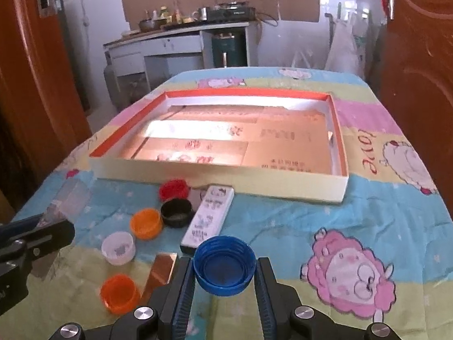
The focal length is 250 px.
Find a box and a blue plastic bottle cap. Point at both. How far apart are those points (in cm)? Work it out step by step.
Box: pixel (268, 141), depth ≈ 31.0 cm
Blue plastic bottle cap: pixel (223, 261), depth ≈ 12.4 cm
Gap across the image ≈ 11.7 cm
Depth gap = 31.0 - 12.4 = 18.6 cm
Distance = sqrt(gap across the image^2 + depth gap^2) = sqrt(11.7^2 + 18.6^2) = 22.0 cm
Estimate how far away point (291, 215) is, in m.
0.219
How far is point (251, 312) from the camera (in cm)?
15.9
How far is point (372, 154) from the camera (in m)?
0.282
